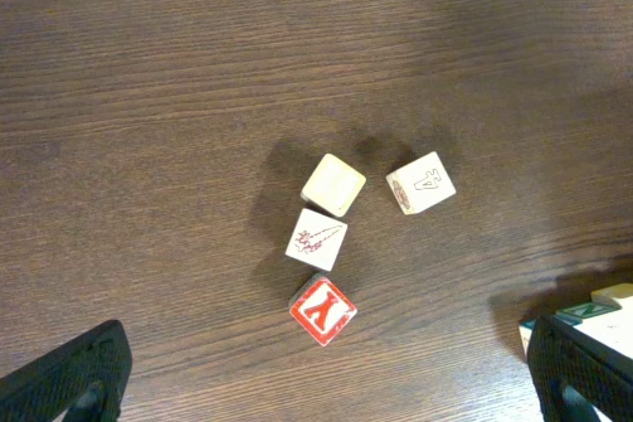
In the real world, how wide is the plain pale cube, in mm?
30mm.
Find the distance between the red drawing located at (315, 238) and the plain pale cube located at (334, 184). Measure in mm.
35mm.
How far does the plain pale cube lie from the point of view of this shot, in mm?
252mm.
